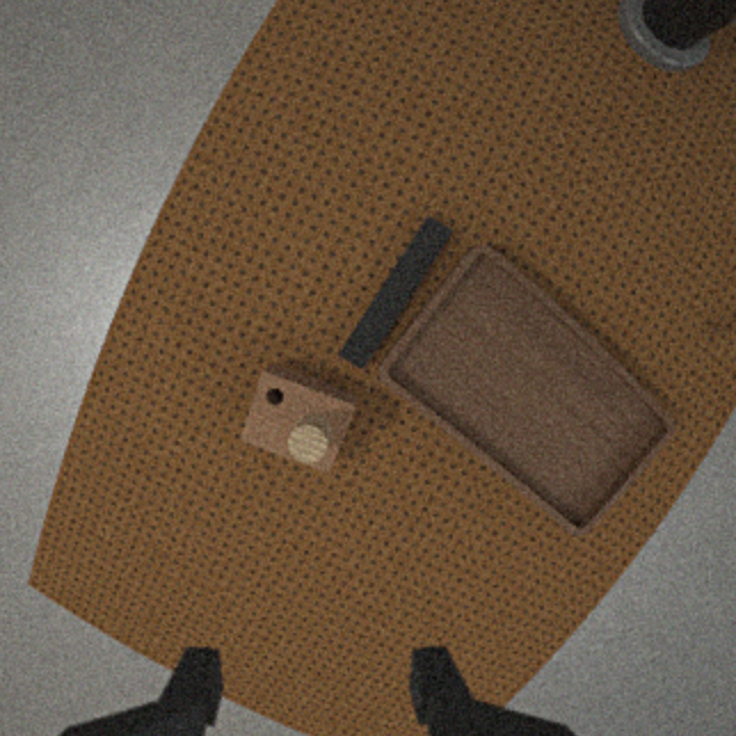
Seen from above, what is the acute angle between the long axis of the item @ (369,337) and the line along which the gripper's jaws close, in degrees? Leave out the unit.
58
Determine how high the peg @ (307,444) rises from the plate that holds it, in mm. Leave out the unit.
34
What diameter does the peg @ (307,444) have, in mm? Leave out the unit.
29
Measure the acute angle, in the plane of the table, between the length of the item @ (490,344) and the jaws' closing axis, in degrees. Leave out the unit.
36
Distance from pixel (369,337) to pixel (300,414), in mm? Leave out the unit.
83
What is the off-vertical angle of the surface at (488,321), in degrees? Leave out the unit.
90
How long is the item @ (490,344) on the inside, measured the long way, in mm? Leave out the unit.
231
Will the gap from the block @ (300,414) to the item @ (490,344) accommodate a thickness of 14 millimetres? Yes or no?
Yes.
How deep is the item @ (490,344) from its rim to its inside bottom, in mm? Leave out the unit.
15
